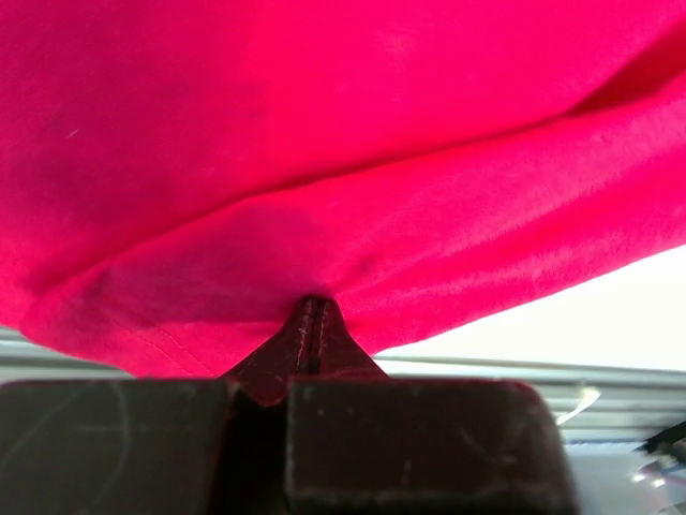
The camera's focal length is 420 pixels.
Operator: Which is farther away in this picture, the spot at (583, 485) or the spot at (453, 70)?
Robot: spot at (583, 485)
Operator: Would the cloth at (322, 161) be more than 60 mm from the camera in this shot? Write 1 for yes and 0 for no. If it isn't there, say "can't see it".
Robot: 1
